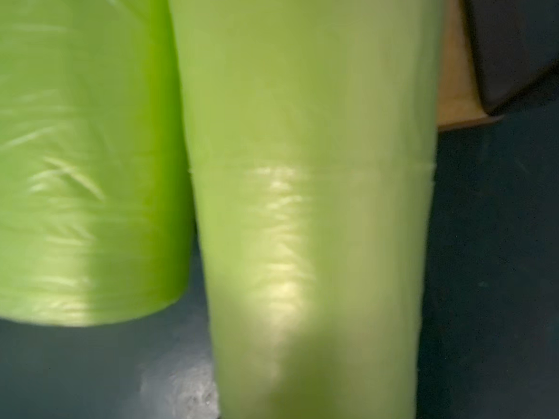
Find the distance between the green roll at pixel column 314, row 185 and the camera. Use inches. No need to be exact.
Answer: 2 in.
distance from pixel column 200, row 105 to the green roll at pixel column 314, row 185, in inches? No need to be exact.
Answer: 1 in.
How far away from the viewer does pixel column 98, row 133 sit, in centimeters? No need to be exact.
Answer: 6 cm.
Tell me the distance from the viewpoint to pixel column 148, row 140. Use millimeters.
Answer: 64 mm.
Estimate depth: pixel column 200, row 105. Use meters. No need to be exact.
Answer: 0.06 m.
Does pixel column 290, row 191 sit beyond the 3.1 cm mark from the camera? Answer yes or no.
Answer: Yes.
